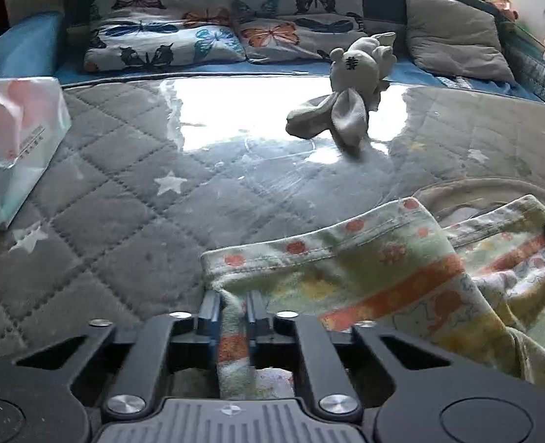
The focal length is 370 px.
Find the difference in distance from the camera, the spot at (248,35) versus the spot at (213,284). Looks like 1086 millimeters.
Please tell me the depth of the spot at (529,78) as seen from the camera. The camera is 1453 millimeters from the spot at (529,78).
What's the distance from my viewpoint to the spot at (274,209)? I'd say 228 millimeters.
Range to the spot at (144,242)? Around 198 millimeters.
